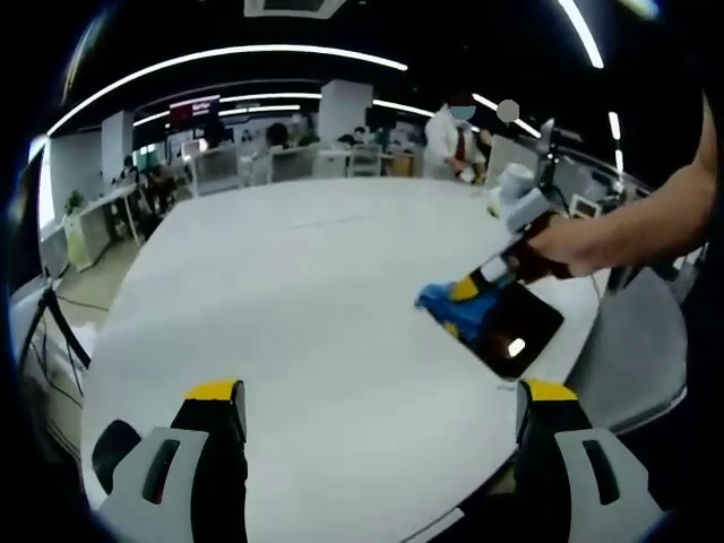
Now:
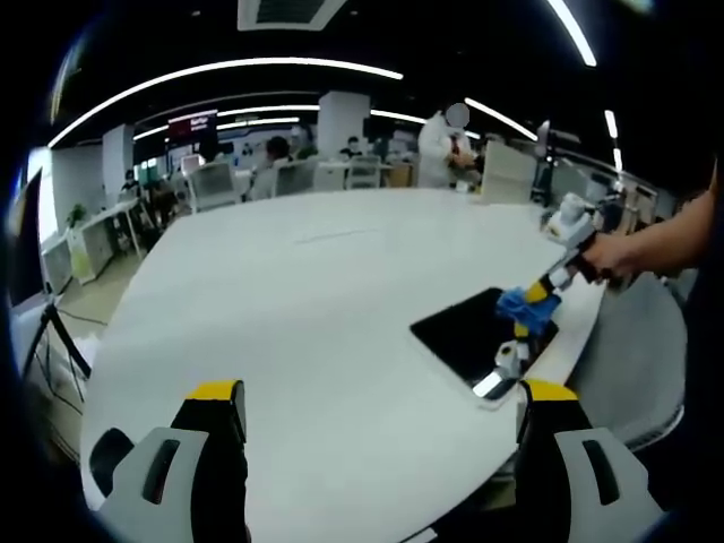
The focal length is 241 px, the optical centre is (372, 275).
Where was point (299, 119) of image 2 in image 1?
[300, 107]
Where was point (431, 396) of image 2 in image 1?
[436, 383]
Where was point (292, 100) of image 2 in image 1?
[294, 87]
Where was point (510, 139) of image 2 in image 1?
[514, 135]
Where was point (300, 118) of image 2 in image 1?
[301, 106]
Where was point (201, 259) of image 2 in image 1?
[201, 243]
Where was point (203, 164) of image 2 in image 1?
[205, 150]
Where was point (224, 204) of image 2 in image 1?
[226, 189]
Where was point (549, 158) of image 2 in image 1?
[550, 155]
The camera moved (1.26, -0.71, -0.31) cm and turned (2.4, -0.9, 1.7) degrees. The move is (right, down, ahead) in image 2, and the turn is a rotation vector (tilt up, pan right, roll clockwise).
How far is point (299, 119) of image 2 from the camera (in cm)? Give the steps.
Match in image 1: (300, 107)
Lens distortion: too large to triangulate
Estimated depth ≈ 354.9 cm
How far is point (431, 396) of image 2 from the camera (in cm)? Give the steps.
Match in image 1: (436, 383)
Lens distortion: too large to triangulate
Estimated depth ≈ 23.2 cm
